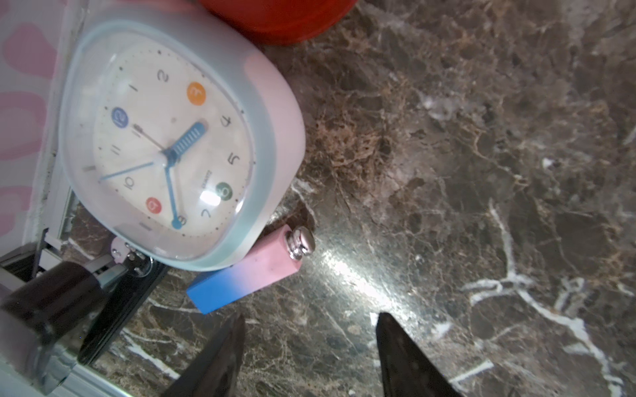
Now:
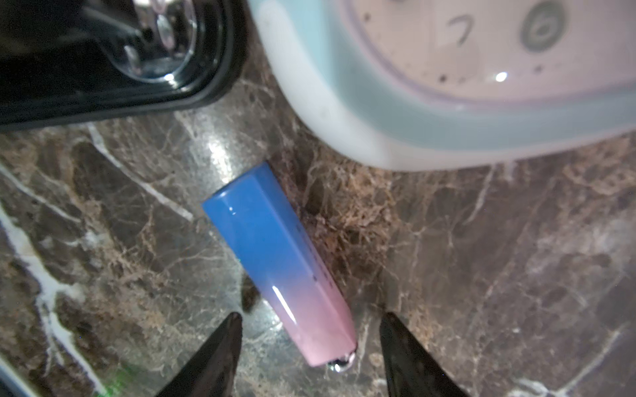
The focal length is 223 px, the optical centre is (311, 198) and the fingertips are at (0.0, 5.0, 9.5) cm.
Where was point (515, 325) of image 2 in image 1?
[412, 255]
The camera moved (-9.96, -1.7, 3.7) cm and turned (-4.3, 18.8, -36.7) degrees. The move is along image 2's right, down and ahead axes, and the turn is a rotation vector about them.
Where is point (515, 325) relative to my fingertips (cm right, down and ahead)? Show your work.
Match in image 1: (412, 255)
Lens distortion: small
Corrected for the turn = (412, 255) rotated by (4.3, -18.8, 36.7) degrees = (293, 259)
Disparity in x = 293 - 515 = -222 px
Pixels from centre = 293 - 311 = -18 px
Depth = (focal length * move right - pixels from centre * move ahead) / disparity = (223 * (-9.96) - (-18) * 3.7) / (-222) = (-2221.08 - (-66.6)) / (-222) = -2154.48 / (-222) = 9.7 cm
Right of the camera: about 8.9 cm
Down from the camera: about 5.2 cm
Offset = (right, down, depth) - fingertips = (8.9, 5.2, 9.7) - (0.0, 5.0, 9.5) = (8.9, 0.2, 0.2) cm
Between the fingers? no
